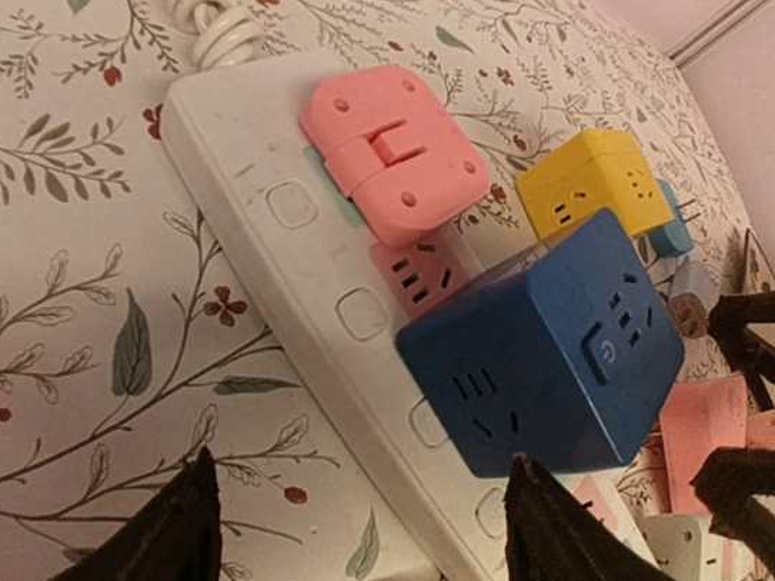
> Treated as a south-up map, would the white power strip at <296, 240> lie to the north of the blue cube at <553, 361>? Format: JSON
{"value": "no"}
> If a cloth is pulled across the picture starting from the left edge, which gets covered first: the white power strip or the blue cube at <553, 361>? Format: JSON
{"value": "the white power strip"}
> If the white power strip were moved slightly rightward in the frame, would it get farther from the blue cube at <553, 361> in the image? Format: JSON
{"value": "no"}
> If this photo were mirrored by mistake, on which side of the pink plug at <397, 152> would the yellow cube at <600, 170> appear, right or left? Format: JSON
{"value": "left"}
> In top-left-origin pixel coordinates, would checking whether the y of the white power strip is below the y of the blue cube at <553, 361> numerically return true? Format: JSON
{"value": "yes"}
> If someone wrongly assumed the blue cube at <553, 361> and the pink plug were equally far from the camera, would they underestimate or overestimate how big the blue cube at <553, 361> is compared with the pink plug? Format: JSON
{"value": "overestimate"}
